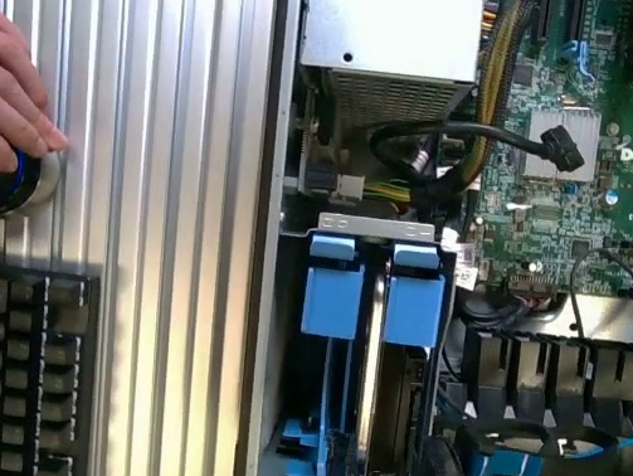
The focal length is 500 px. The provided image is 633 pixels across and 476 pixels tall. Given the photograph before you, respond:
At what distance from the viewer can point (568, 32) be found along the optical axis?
0.307 m

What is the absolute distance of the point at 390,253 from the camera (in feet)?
0.645

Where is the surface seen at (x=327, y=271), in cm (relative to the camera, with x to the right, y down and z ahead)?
(0.5, 1.3, 19.0)

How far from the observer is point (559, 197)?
0.314 metres

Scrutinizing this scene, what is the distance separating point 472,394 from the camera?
0.818 feet

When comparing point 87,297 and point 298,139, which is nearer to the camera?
point 298,139

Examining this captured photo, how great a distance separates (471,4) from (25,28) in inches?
12.74

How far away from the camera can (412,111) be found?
0.225m

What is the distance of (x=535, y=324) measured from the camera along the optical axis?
1.086 feet

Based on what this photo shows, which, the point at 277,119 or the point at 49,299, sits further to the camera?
the point at 49,299

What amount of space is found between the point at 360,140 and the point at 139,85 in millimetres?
166

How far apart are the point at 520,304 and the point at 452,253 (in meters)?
0.150

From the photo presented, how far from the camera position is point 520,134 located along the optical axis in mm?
314

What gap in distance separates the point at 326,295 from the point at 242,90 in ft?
0.699

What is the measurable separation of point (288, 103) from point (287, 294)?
80 mm

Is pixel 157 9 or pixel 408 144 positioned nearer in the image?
pixel 408 144

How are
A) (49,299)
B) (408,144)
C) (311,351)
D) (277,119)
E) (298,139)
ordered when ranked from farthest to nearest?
(49,299)
(408,144)
(311,351)
(298,139)
(277,119)

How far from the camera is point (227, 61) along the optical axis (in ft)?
1.163

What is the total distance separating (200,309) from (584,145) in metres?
0.278

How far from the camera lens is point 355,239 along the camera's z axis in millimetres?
195

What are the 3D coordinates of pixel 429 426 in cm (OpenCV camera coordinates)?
(4.7, 7.7, 19.7)

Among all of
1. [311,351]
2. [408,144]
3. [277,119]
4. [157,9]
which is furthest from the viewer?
[157,9]

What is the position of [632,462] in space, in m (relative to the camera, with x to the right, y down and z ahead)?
(0.163, 0.116, 0.237)
